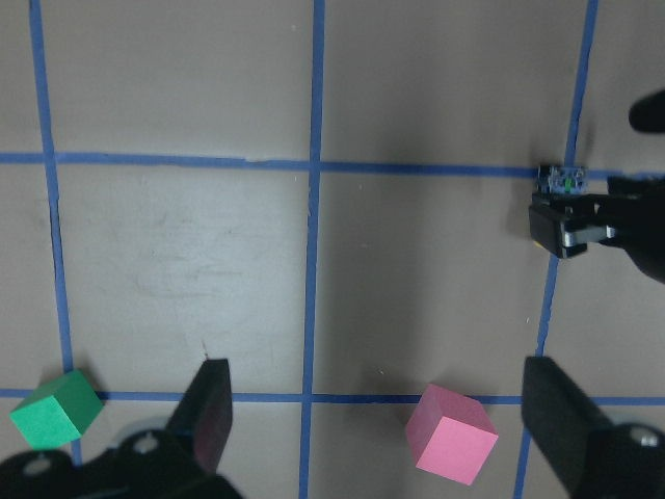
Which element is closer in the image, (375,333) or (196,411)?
(196,411)

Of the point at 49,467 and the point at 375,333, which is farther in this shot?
the point at 375,333

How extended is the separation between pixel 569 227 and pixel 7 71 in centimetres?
47.5

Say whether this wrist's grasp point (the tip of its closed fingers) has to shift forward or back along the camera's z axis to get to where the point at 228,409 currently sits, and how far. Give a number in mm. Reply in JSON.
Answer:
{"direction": "back", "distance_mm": 18}

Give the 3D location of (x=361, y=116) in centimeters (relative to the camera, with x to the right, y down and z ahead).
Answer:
(1.8, -11.7, 43.4)

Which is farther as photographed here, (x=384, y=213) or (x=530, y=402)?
(x=384, y=213)

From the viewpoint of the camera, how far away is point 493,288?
481 millimetres

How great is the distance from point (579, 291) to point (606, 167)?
0.123 m

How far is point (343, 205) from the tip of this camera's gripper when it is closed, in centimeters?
30.5

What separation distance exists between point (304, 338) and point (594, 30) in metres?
0.387

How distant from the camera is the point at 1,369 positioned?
1.564 ft

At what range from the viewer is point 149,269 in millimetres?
459

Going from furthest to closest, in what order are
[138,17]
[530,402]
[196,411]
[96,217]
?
[96,217], [138,17], [530,402], [196,411]

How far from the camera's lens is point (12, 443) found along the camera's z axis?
0.497 metres

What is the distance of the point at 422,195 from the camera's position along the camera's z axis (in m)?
0.455

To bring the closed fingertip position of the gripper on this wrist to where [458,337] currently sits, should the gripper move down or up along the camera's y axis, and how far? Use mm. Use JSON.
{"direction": "down", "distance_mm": 52}

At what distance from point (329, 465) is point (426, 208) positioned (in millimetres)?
292

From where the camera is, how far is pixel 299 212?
17.84 inches

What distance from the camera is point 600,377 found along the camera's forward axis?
512mm

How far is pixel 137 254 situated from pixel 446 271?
0.965 feet

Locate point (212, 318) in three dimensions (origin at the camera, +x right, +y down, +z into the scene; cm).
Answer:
(-12.5, 6.9, 47.4)

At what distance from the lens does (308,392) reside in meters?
0.499

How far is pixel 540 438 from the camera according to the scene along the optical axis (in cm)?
13.1

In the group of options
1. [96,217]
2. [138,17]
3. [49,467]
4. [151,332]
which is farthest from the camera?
[151,332]

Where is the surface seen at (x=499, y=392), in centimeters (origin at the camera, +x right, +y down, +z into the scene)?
(16.6, 15.2, 51.0)

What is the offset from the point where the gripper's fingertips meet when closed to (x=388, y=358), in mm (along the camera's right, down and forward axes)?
(36, 73, 335)

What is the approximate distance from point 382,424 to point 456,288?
16.5cm
